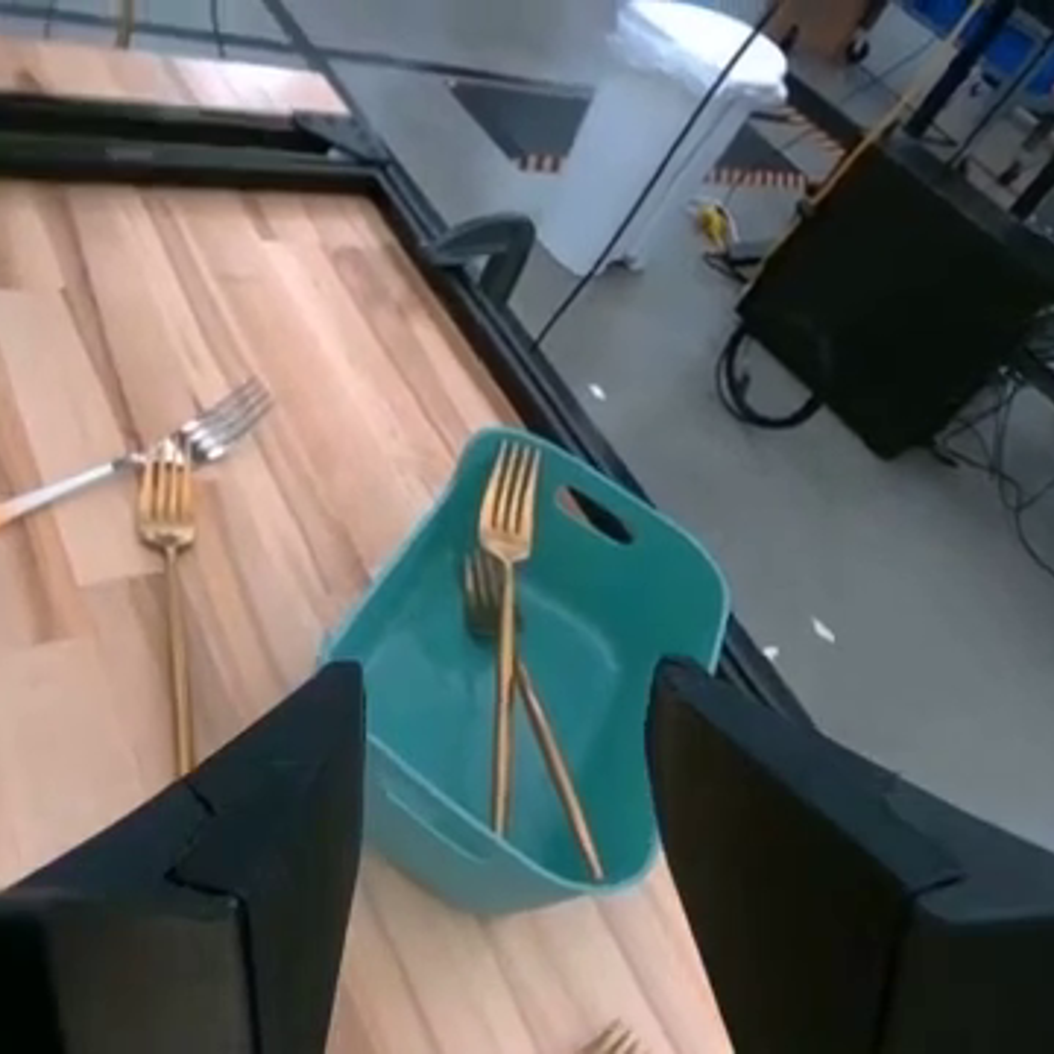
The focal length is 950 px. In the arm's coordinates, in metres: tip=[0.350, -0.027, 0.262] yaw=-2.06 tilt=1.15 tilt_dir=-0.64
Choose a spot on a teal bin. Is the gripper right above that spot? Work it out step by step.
Teal bin: pixel (619, 575)
Spot straight below the gripper: below the image
Error right in the image ≈ 0.170 m
Error up in the image ≈ 0.257 m
Image right, in the arm's axes = (cos(yaw), sin(yaw)) = (cos(-2.06), sin(-2.06)) = (-0.470, -0.883)
Image up, in the arm's axes = (-sin(yaw), cos(yaw)) = (0.883, -0.470)
Move = error right × image right + error up × image up = 0.170 × (-0.470, -0.883) + 0.257 × (0.883, -0.470) = (0.147, -0.271) m
Target = tip + move = (0.350, -0.027) + (0.147, -0.271) = (0.497, -0.298) m
Distance to move = √(0.147² + (-0.271)²) = 0.308 m
Lined up (within 0.02 m)? 0.308 ≥ 0.02, so no
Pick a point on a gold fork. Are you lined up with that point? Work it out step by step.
Gold fork: pixel (507, 502)
Spot straight below the gripper: below the image
Error right in the image ≈ 0.104 m
Error up in the image ≈ 0.274 m
Image right, in the arm's axes = (cos(yaw), sin(yaw)) = (cos(-2.06), sin(-2.06)) = (-0.470, -0.883)
Image up, in the arm's axes = (-sin(yaw), cos(yaw)) = (0.883, -0.470)
Move = error right × image right + error up × image up = 0.104 × (-0.470, -0.883) + 0.274 × (0.883, -0.470) = (0.193, -0.221) m
Target = tip + move = (0.350, -0.027) + (0.193, -0.221) = (0.543, -0.248) m
Distance to move = √(0.193² + (-0.221)²) = 0.293 m
Lined up (within 0.02 m)? 0.293 ≥ 0.02, so no
